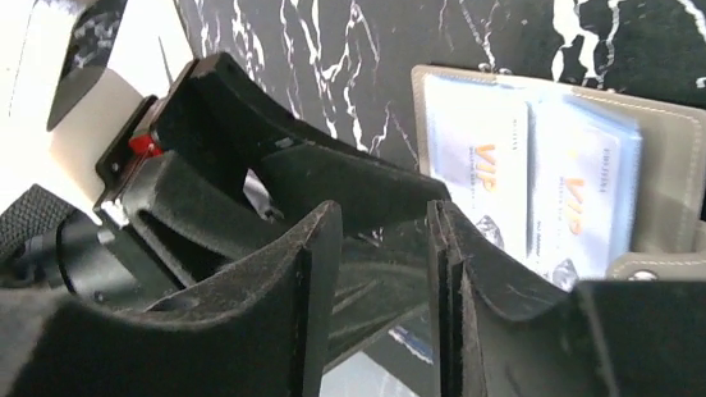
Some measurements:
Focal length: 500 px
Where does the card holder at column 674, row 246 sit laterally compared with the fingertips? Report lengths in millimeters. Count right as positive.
+107

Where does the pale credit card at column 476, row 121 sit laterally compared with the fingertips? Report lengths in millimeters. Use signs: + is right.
+42

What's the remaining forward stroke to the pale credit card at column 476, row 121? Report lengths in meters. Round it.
0.09

